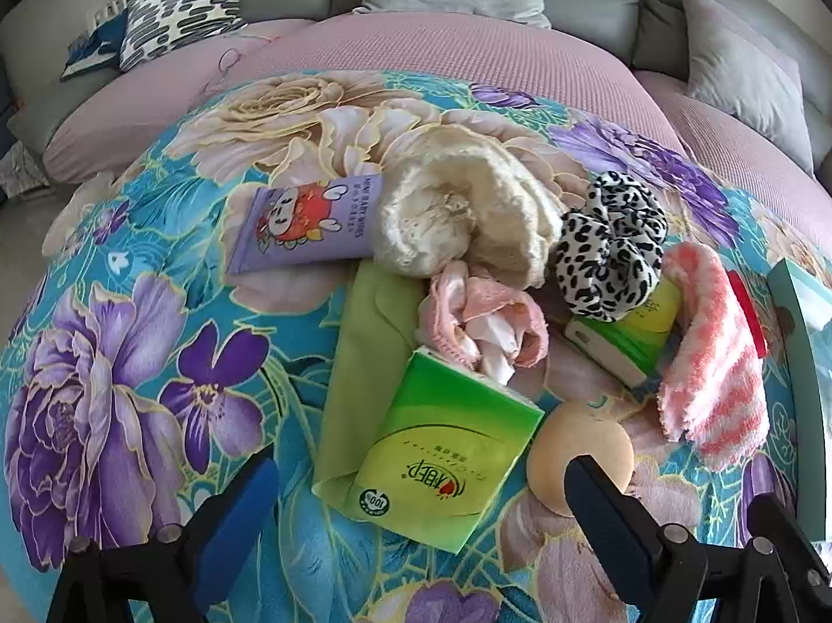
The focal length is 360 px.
Operator: The green tissue pack width?
Robot: roughly 4.5 centimeters
Operator: Taking depth into account, what's the distance between the floral blanket at column 145, row 371 and the green tissue pack at column 454, row 434?
Robot: roughly 16.8 centimeters
